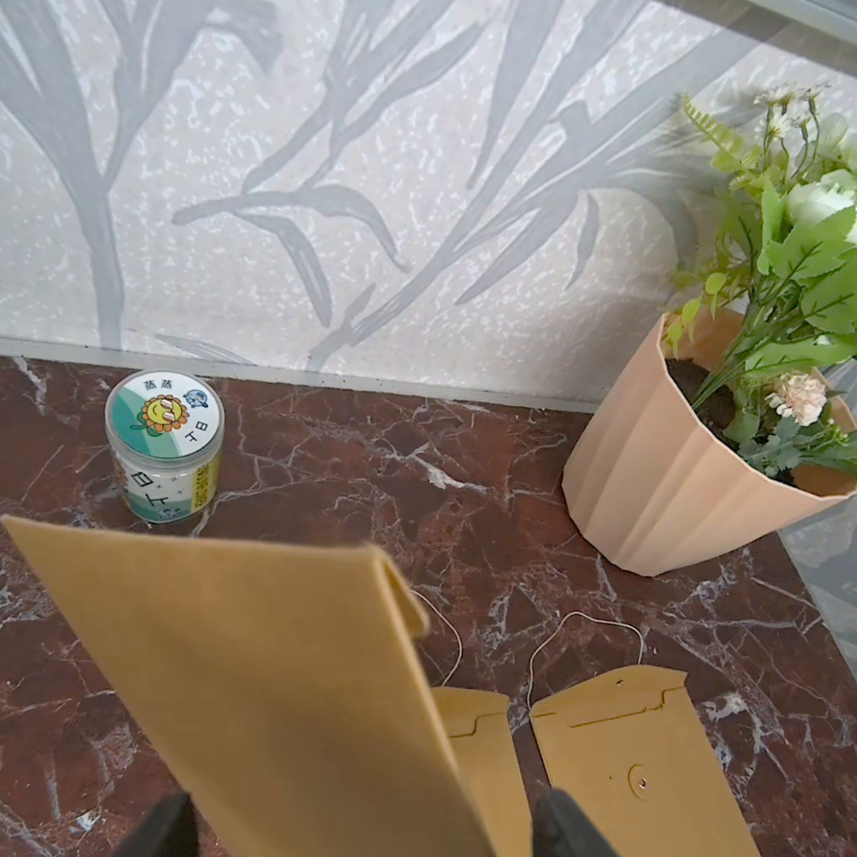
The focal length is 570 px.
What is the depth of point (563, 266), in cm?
57.1
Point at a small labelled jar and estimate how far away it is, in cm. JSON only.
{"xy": [163, 409], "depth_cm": 42.2}
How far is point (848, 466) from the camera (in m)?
0.459
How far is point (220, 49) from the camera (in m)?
0.386
